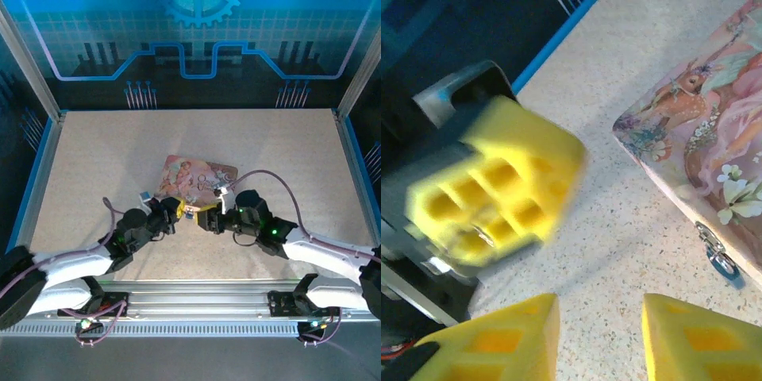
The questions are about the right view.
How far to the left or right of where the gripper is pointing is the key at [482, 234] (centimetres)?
left by 4.5 centimetres
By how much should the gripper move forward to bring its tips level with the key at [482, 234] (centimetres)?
~3.2 centimetres
